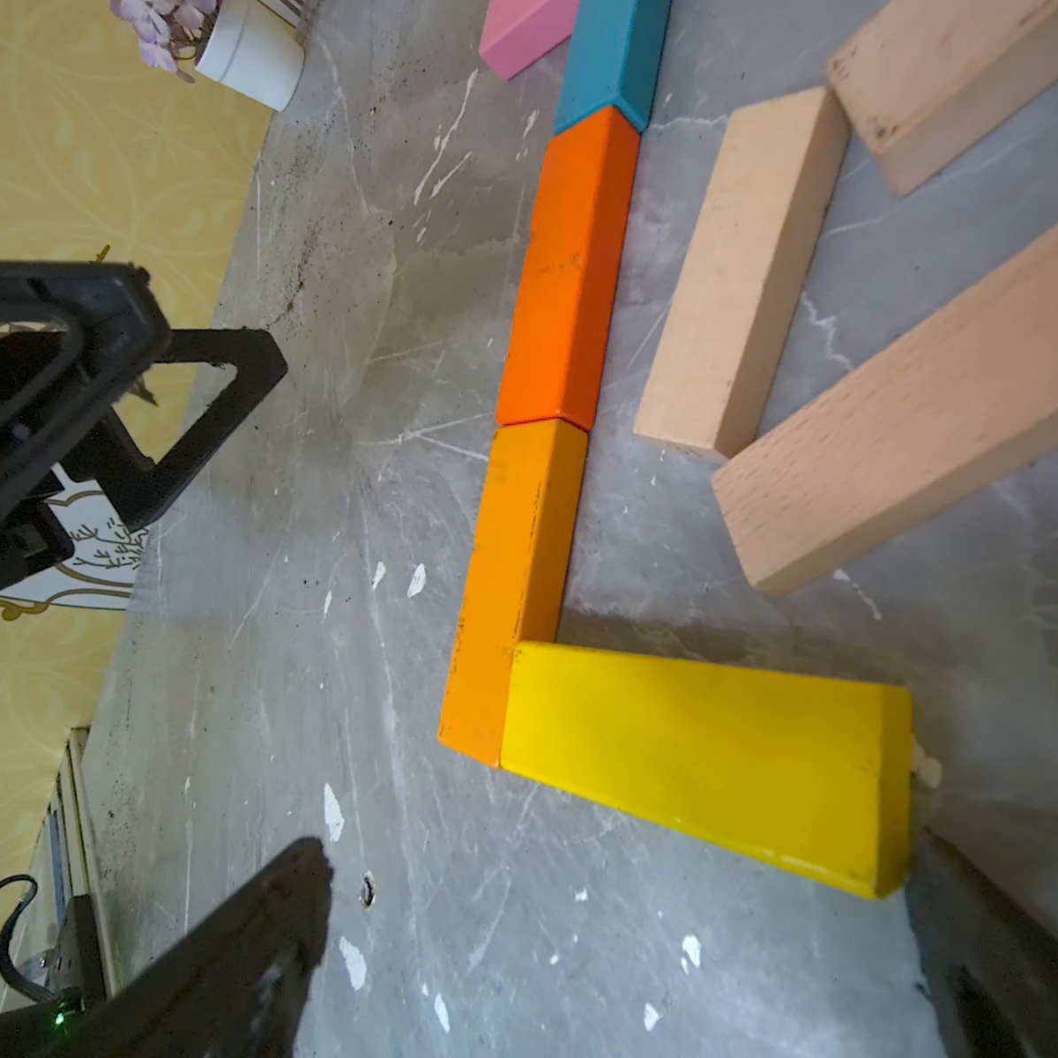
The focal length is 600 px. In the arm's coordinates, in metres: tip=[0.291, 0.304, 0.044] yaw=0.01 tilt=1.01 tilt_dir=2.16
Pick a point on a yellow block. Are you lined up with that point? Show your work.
Yellow block: at (702, 750)
Going straight down, the gripper lands at: (730, 846)
Error right in the image ≈ 0.004 m
Error up in the image ≈ 0.017 m
Image right, in the arm's axes = (cos(yaw), sin(yaw)) = (cos(0.01), sin(0.01)) = (1.000, 0.010)
Image up, in the arm's axes = (-sin(yaw), cos(yaw)) = (-0.010, 1.000)
Move = error right × image right + error up × image up = 0.004 × (1.000, 0.010) + 0.017 × (-0.010, 1.000) = (0.004, 0.017) m
Target = tip + move = (0.291, 0.304) + (0.004, 0.017) = (0.295, 0.321) m
Length of the move = √(0.004² + 0.017²) = 0.017 m
Lined up (within 0.02 m)? 0.017 < 0.02, so yes
